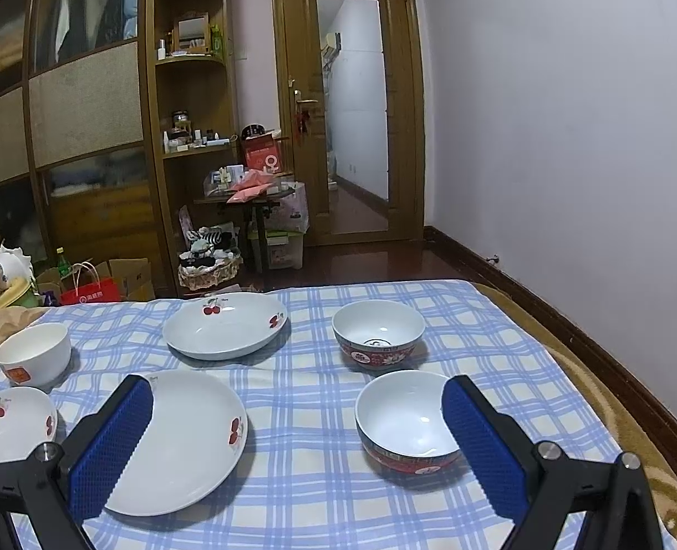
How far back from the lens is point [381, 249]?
About 219.9 cm
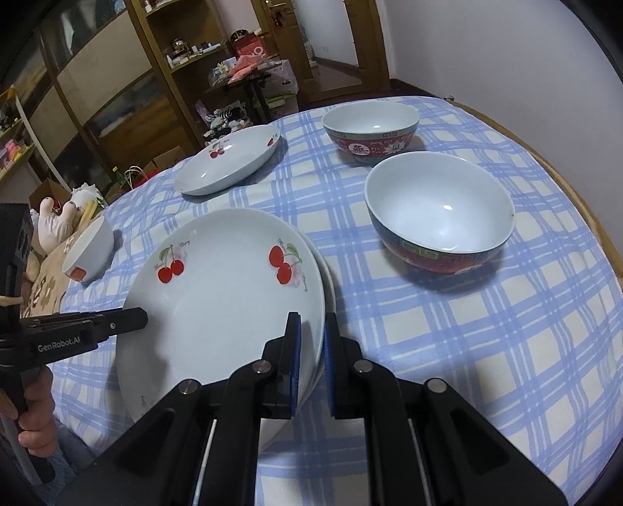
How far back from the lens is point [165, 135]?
About 113.6 cm
